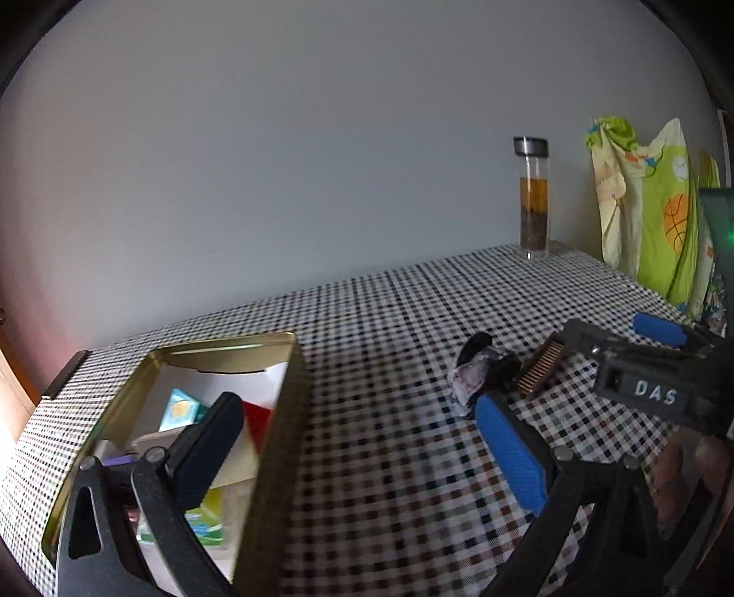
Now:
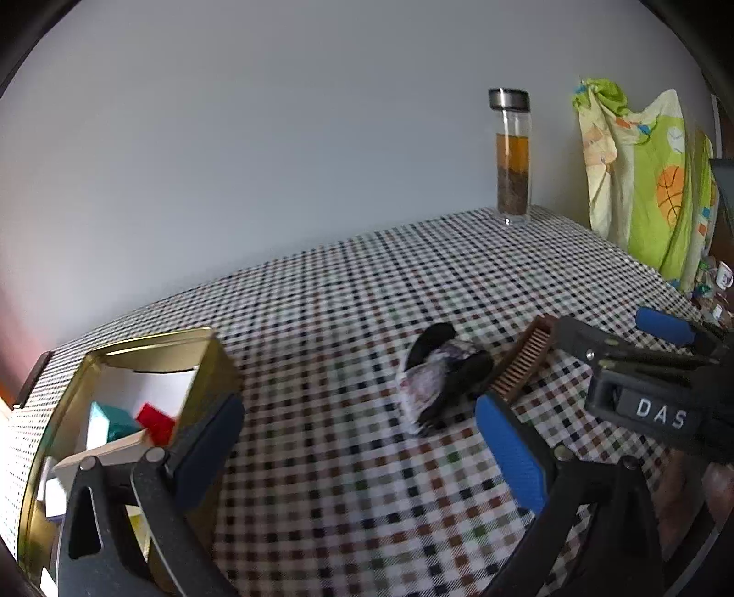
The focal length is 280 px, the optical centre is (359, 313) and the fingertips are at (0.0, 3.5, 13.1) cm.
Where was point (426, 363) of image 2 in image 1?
[472, 362]
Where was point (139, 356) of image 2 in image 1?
[209, 356]
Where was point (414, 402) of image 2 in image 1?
[464, 388]
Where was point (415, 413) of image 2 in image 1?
[466, 396]
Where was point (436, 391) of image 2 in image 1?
[481, 381]
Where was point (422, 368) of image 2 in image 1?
[469, 365]
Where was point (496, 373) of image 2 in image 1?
[522, 374]
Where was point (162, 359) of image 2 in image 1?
[235, 360]
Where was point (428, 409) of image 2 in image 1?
[475, 394]
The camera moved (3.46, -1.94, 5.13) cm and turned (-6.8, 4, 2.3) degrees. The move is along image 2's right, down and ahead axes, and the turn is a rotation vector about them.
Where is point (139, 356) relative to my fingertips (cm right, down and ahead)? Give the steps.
In image 1: (209, 356)
Lens distortion: too large to triangulate
Depth by eye ≈ 20.5 cm
Right of the camera ≈ -21.1 cm
Down from the camera ≈ 4.1 cm
Offset = (right, down, depth) - fingertips = (-21.1, 4.1, 20.5) - (0.0, 3.5, 13.1) = (-21.1, 0.6, 7.4) cm
Is that point where the fingertips would close? no
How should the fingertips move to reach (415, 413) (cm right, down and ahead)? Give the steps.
In image 1: (466, 396)
Lens distortion: small
Corrected for the turn = (466, 396) rotated by (6.8, -4, -2.3) degrees = (444, 356)
Parallax in y = 356 - 413 = -57 px
Pixels from centre = 356 - 313 = 43 px
Depth = (focal length * move down - pixels from centre * move ahead) / parallax = (280 * (-1.94) - 43 * 5.13) / (-57) = (-543.2 - 220.59) / (-57) = -763.79 / (-57) = 13.4 cm
Right of the camera ≈ 2.8 cm
Down from the camera ≈ 5.1 cm
Offset = (right, down, depth) - fingertips = (2.8, 5.1, 13.4) - (0.0, 3.5, 13.1) = (2.8, 1.6, 0.3) cm
Is that point where the fingertips would close? maybe
